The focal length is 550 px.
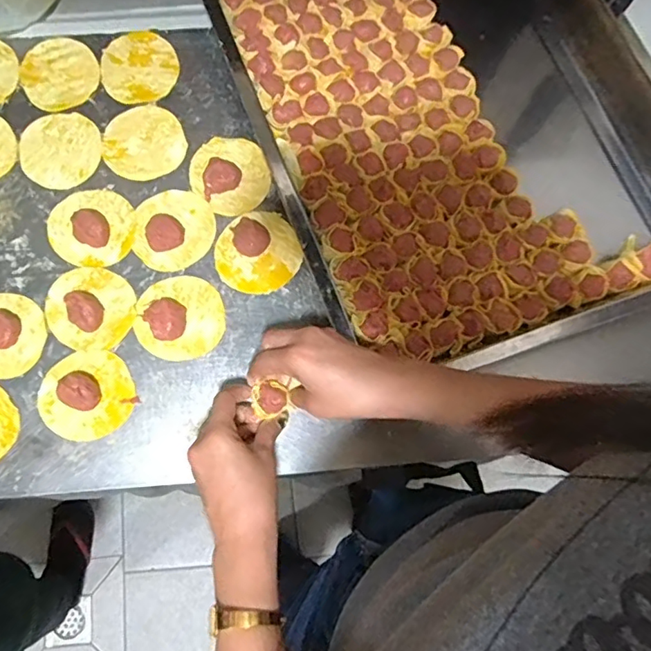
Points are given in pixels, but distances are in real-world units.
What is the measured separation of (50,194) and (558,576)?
20.80 inches

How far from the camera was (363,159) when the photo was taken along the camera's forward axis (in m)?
0.545

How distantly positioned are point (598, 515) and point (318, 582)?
0.277 metres

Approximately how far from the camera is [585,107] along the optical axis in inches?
24.58

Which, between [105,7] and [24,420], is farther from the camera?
[105,7]

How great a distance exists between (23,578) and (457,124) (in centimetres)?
79.5

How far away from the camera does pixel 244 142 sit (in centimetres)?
56.6

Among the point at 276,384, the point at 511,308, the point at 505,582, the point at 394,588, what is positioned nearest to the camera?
the point at 505,582

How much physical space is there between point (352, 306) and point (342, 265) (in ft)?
0.131

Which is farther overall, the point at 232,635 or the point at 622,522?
the point at 232,635

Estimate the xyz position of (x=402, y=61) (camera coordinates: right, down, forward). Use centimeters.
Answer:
(7.3, -26.6, 58.0)

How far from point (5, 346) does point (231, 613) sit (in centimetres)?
30.8

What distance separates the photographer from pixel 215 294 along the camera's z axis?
1.697 feet

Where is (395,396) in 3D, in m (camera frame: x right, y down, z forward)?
(0.049, 0.052, 0.408)

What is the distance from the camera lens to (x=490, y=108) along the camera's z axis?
25.19 inches

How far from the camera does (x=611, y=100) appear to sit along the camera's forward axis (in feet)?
2.023

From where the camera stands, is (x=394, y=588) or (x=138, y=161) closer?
(x=394, y=588)

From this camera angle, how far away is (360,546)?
1.304 ft

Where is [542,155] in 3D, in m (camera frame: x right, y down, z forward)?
(0.223, -0.178, 0.623)

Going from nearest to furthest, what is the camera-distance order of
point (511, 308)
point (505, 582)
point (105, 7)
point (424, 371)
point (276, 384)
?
point (505, 582) → point (424, 371) → point (276, 384) → point (511, 308) → point (105, 7)

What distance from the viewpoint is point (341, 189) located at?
1.744ft

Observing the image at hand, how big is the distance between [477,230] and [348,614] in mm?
357

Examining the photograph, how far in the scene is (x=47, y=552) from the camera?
110.7 cm
